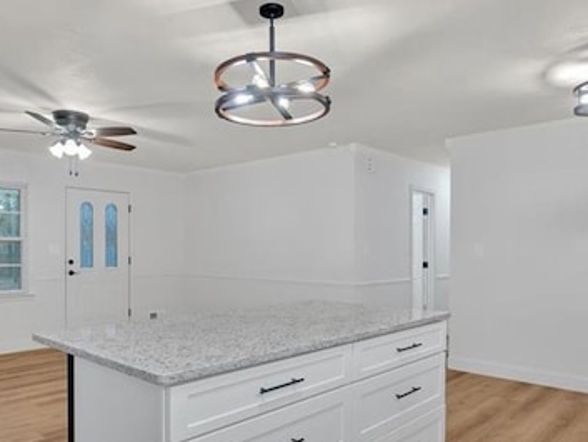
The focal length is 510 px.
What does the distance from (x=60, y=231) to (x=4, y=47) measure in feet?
12.3

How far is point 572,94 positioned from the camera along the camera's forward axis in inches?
154

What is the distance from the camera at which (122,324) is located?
221 centimetres

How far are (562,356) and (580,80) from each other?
236 cm

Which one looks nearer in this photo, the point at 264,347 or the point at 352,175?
the point at 264,347

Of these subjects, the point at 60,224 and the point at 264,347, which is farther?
the point at 60,224

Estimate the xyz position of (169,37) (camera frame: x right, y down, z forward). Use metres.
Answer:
(-0.68, -0.98, 2.80)

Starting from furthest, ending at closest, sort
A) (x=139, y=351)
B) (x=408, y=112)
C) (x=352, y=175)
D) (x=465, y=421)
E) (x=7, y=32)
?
(x=352, y=175) > (x=408, y=112) > (x=465, y=421) > (x=7, y=32) > (x=139, y=351)

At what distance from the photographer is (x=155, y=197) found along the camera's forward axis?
7275 millimetres

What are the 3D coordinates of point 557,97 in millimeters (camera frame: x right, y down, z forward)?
(1957, -905, 4008)

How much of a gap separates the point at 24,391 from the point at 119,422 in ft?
10.5

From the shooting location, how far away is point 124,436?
61.6 inches

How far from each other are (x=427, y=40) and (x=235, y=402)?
223 cm

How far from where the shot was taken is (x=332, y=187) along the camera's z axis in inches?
228

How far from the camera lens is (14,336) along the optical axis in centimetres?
573

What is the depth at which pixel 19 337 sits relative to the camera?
18.9ft

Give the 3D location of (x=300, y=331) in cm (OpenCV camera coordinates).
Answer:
(3, 47, 216)

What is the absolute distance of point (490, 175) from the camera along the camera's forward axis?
5103 mm

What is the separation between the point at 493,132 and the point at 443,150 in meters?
0.99

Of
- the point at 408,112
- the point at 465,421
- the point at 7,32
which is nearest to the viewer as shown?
the point at 7,32

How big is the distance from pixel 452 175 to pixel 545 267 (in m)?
1.28

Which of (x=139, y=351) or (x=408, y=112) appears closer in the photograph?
(x=139, y=351)

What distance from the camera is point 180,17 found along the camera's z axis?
257cm
